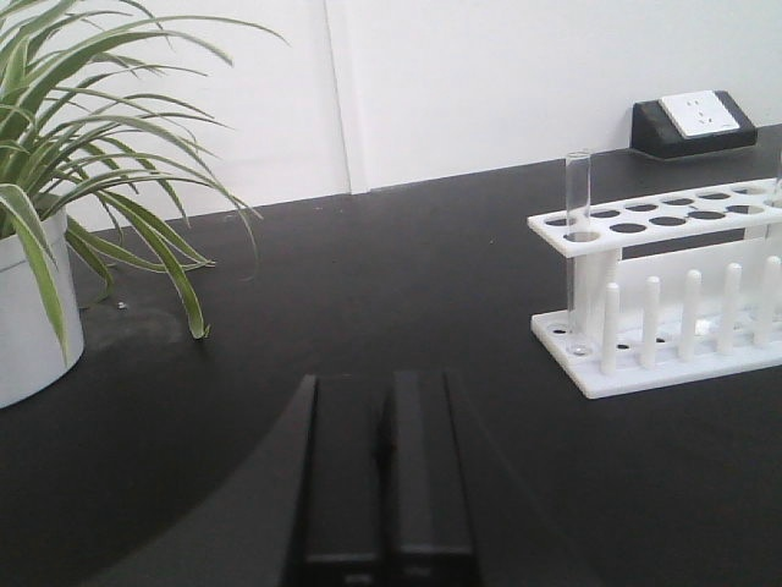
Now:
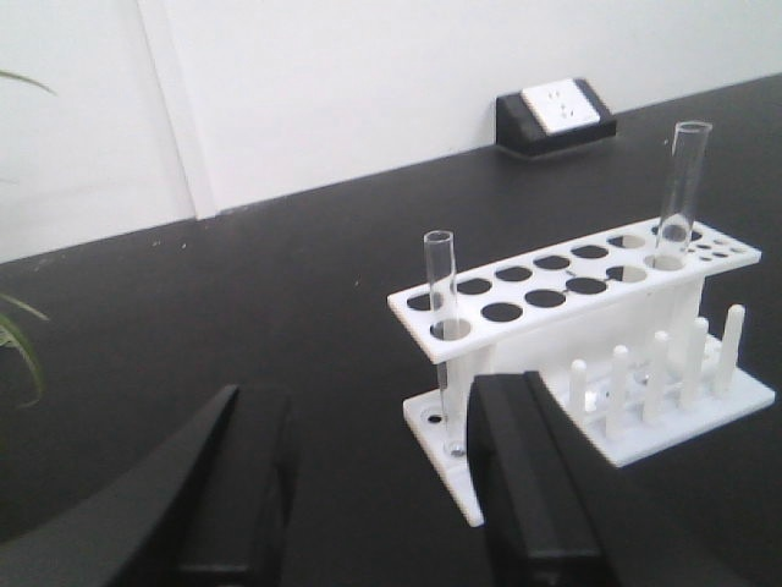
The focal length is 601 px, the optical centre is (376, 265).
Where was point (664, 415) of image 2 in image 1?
[774, 341]
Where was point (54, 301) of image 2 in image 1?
[239, 241]
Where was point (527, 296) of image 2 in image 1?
[651, 220]
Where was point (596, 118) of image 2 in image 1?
[736, 126]
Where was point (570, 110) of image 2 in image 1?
[708, 117]
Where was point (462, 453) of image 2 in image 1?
[583, 353]
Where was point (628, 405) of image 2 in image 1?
[740, 331]
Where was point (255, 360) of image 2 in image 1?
[403, 286]
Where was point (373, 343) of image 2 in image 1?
[505, 281]
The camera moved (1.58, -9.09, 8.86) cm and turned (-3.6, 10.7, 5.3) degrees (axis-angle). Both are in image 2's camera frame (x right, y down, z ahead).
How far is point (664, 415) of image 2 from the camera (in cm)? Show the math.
In image 1: (774, 341)
Lens distortion: small
Corrected for the turn = (774, 341) rotated by (3.6, -10.7, -5.3) degrees = (631, 269)
Shift in y = 269 - 415 = -146 px
Pixels from centre = 269 - 265 = 4 px
Depth = (focal length * move down - pixels from centre * move ahead) / shift = (601 * (-9.09) - 4 * 8.86) / (-146) = (-5463.09 - 35.44) / (-146) = -5498.53 / (-146) = 37.7 cm
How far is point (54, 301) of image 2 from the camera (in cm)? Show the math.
In image 1: (239, 241)
Lens distortion: small
Corrected for the turn = (239, 241) rotated by (3.6, -10.7, -5.3) degrees = (110, 219)
Shift in y = 219 - 301 = -82 px
Pixels from centre = 219 - 265 = -46 px
Depth = (focal length * move down - pixels from centre * move ahead) / shift = (601 * (-9.09) - (-46) * 8.86) / (-82) = (-5463.09 - (-407.56)) / (-82) = -5055.53 / (-82) = 61.7 cm
